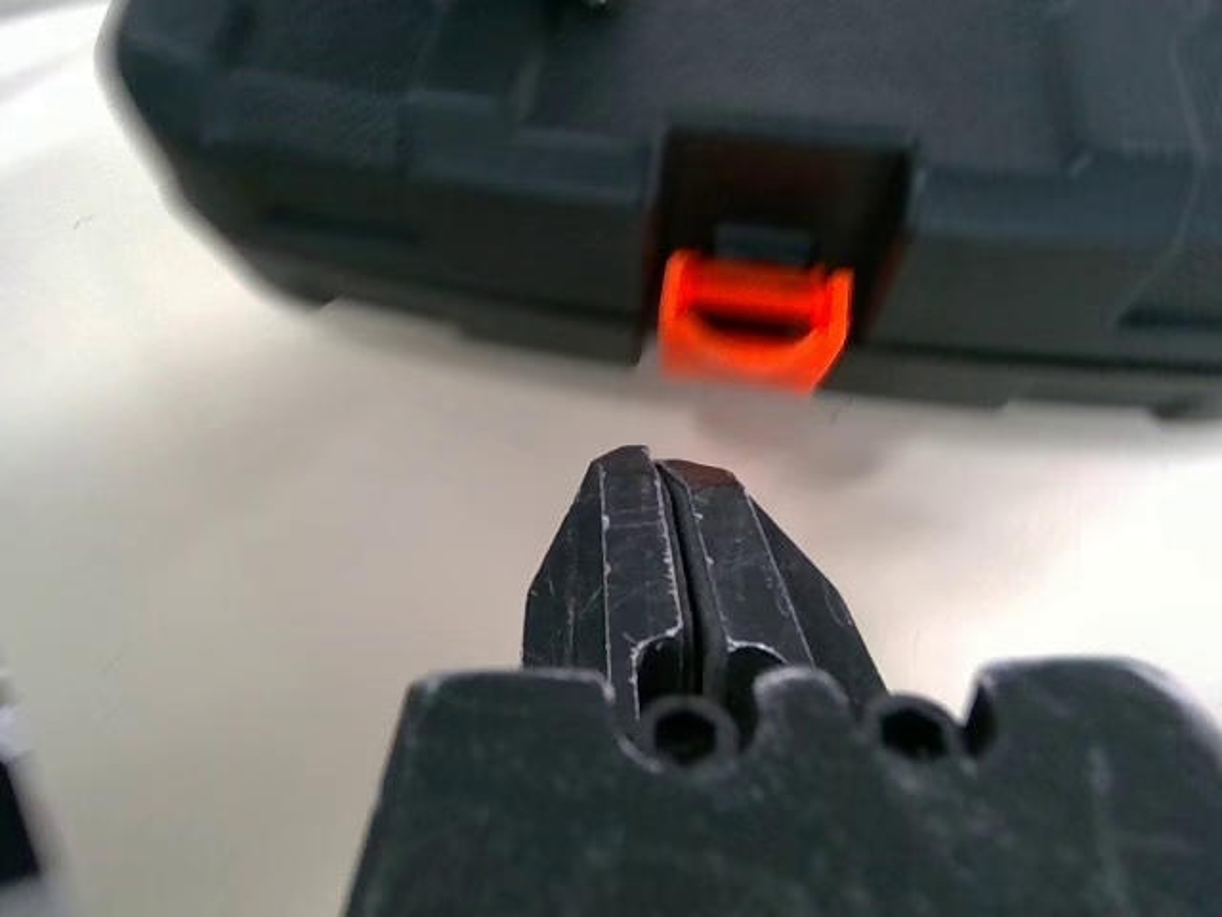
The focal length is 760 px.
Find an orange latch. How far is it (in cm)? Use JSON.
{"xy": [757, 323], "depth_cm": 12.0}
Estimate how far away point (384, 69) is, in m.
0.12
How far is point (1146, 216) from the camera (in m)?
0.10
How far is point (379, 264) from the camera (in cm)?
13.7
